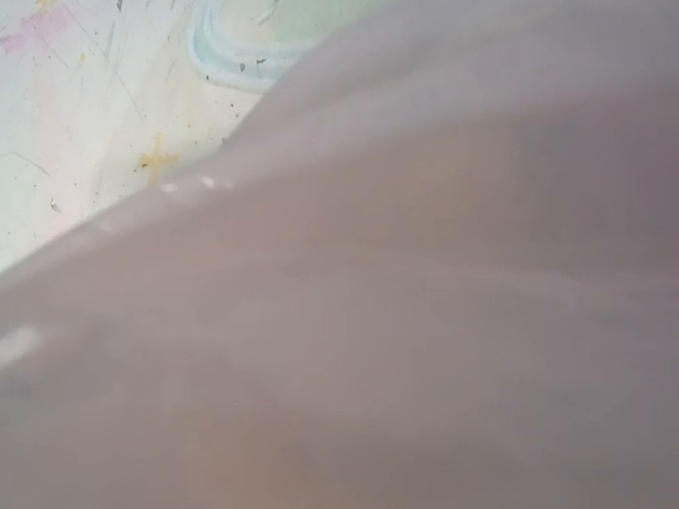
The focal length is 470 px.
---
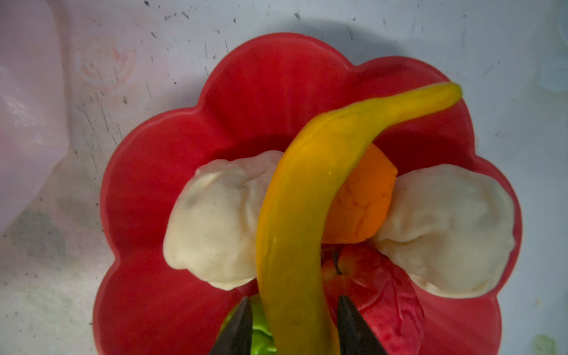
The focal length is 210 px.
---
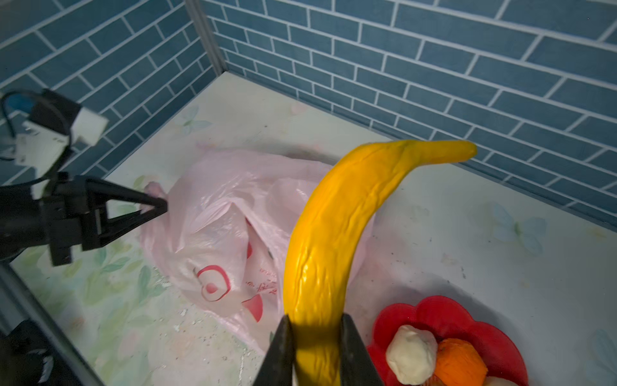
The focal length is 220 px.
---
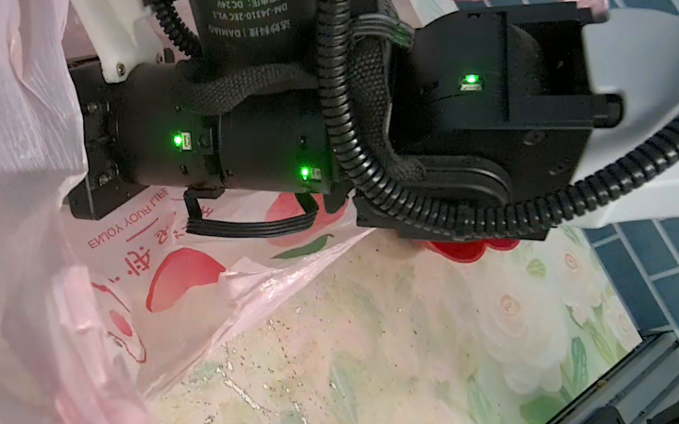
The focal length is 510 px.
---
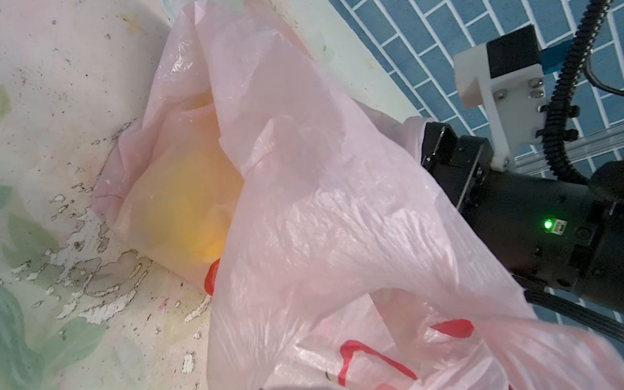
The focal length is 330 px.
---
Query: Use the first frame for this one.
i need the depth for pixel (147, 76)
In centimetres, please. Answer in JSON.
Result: {"answer_cm": 21.3}
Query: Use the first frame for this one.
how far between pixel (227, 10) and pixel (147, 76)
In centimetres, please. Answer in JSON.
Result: {"answer_cm": 4.9}
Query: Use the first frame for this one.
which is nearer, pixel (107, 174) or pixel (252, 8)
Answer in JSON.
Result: {"answer": "pixel (252, 8)"}
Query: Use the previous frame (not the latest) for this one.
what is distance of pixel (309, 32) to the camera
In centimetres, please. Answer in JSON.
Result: {"answer_cm": 18.1}
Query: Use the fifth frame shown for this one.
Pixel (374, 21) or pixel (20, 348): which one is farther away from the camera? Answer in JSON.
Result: {"answer": "pixel (374, 21)"}
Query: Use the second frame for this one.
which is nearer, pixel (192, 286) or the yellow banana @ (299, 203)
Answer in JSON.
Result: {"answer": "yellow banana @ (299, 203)"}
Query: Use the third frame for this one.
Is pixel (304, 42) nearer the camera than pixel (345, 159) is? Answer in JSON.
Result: {"answer": false}
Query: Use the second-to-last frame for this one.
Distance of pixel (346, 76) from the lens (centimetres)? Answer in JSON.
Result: {"answer_cm": 18.1}
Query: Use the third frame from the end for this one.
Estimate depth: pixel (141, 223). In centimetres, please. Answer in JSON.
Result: {"answer_cm": 27.3}
